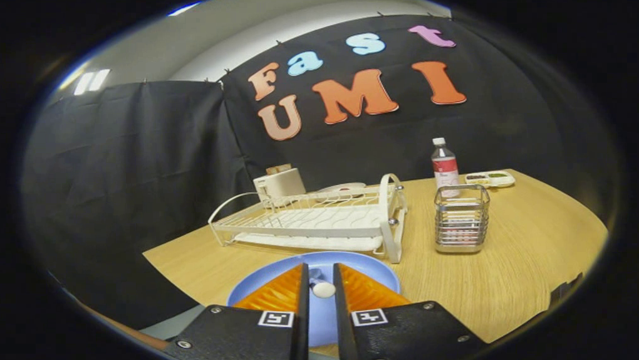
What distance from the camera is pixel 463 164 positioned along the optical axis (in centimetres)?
65.7

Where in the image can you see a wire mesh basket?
(461, 218)

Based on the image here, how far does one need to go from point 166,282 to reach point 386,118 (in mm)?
1514

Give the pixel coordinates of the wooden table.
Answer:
[519,276]

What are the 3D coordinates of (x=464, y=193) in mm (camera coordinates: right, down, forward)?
(367, 32, 423)

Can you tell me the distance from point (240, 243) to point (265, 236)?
70 mm

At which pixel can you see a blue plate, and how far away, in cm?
[372,268], 20.1 cm

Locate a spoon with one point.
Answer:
[322,289]

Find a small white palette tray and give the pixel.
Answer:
(488, 179)

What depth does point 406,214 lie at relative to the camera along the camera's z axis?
0.392m

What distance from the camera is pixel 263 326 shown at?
0.047 metres

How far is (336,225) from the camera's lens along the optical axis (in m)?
0.417

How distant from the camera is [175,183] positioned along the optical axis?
0.909 m

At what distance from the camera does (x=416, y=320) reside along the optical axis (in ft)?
0.150

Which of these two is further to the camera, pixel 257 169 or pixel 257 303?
pixel 257 169

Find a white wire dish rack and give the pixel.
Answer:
(313, 219)

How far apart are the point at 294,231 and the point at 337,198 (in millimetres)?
346

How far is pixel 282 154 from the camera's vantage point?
3.566ft

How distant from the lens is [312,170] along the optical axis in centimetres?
102.3

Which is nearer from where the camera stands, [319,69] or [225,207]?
[319,69]

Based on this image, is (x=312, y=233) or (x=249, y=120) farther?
(x=249, y=120)

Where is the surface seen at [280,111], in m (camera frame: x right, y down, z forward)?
(-0.200, -0.492, 1.003)

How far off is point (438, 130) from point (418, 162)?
0.193m
